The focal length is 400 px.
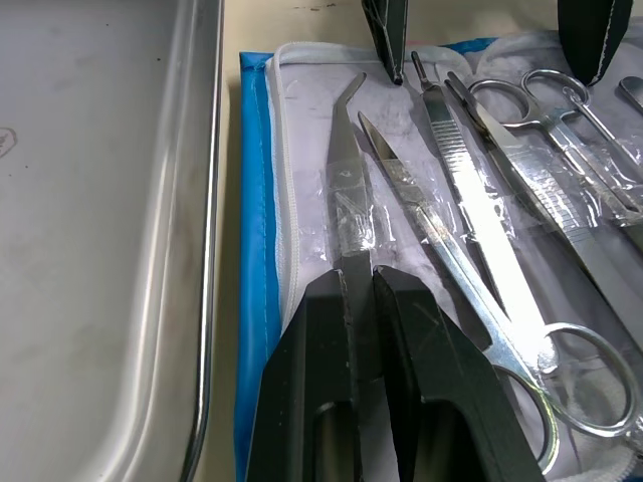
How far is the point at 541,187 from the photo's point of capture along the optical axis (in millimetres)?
119

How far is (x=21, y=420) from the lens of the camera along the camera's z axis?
10.5cm

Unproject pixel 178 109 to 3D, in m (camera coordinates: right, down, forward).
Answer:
(-0.057, -0.052, 0.154)

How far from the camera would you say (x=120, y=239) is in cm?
13.1

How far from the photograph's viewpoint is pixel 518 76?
148 millimetres

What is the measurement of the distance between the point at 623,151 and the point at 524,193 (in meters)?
0.039

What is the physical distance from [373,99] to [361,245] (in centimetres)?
6.5

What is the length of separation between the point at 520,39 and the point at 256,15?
0.123 metres

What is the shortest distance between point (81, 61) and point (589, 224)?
22.2cm

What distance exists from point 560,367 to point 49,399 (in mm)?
134

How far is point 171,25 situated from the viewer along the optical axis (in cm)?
19.0

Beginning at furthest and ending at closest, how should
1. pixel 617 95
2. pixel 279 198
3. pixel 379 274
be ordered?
pixel 617 95, pixel 279 198, pixel 379 274

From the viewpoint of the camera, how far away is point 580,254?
0.349 feet

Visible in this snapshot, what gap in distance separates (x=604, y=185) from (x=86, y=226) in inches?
6.65

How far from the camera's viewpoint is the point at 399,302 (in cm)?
7.6

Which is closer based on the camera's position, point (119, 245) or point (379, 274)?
point (379, 274)

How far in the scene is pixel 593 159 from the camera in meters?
0.123

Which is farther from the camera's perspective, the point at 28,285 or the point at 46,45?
the point at 46,45

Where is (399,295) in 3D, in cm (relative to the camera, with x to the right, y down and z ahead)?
(1.5, 1.1, 7.8)

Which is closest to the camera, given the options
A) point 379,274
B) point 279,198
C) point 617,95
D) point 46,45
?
point 379,274

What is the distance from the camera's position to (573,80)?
5.73 inches

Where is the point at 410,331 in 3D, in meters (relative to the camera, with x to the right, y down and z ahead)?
(0.016, 0.016, 0.069)

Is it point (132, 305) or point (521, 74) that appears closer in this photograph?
point (132, 305)
